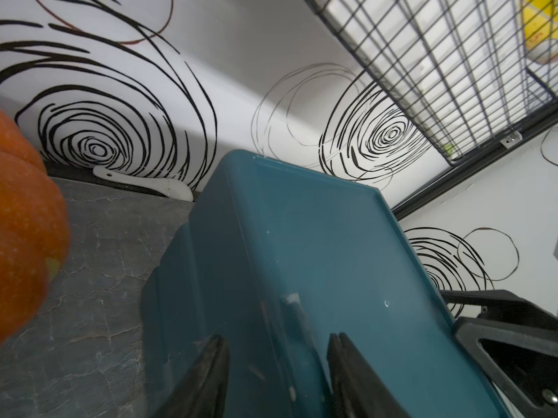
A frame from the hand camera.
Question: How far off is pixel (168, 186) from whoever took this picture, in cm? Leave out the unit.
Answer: 37

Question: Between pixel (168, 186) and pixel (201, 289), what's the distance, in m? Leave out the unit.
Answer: 0.27

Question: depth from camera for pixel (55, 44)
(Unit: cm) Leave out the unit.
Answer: 22

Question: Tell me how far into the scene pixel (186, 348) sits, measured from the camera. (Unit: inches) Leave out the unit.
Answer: 6

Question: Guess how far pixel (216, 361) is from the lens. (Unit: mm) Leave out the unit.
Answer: 77

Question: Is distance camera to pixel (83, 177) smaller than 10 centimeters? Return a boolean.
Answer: False

